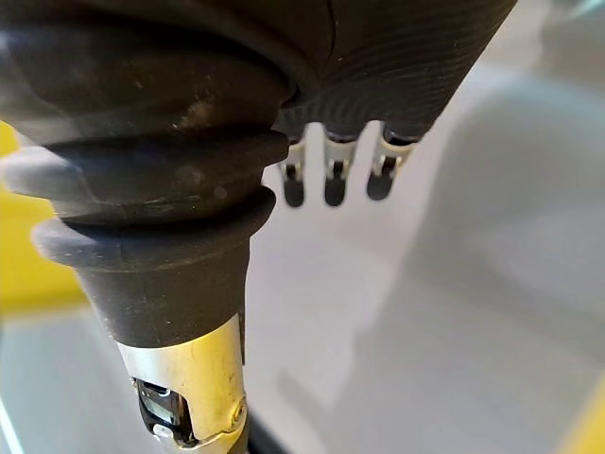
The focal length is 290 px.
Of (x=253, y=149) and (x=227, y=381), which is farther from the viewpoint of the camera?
(x=227, y=381)

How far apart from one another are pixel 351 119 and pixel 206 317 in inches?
2.77

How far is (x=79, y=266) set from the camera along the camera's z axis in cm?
5.5

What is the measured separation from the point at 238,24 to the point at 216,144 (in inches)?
0.72

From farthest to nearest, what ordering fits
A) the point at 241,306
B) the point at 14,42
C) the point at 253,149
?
1. the point at 241,306
2. the point at 253,149
3. the point at 14,42

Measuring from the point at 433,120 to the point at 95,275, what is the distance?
9.8cm

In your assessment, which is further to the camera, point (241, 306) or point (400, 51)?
point (241, 306)

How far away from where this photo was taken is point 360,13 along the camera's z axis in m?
0.052

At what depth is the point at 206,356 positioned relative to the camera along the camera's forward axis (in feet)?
0.249

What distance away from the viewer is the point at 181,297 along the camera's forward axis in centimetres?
6.5

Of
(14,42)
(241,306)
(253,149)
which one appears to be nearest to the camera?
(14,42)

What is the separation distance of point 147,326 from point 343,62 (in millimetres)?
75

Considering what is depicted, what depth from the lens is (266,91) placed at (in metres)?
0.055

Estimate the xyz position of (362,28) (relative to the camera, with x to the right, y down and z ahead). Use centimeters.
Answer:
(1.3, -4.0, 5.3)

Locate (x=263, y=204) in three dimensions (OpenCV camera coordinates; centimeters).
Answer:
(-0.7, -0.8, 6.6)

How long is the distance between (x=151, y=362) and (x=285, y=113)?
0.078 metres

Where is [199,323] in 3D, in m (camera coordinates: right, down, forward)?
(-0.024, 0.021, 0.071)

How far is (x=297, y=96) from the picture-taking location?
64 mm

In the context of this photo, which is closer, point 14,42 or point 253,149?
point 14,42

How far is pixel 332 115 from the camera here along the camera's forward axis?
86 mm

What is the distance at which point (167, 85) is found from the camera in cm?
4.2

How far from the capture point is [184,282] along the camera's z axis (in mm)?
63

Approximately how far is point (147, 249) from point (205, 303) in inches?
0.82
